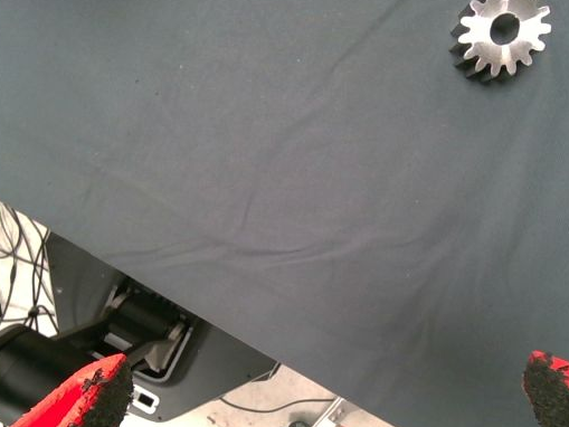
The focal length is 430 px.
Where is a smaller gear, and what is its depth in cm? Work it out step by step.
Position in the image: (500, 30)
Edges: (456, 36), (539, 36)
Span in the image = 539 - 456 = 83 px
Physical span ≈ 4.7 cm
Distance from the camera = focal length * physical span / span in the image = 430 * 4.7 / 83 = 24.3 cm
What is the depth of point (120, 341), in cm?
83.9
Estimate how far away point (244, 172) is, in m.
0.32
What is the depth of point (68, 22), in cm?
30.2
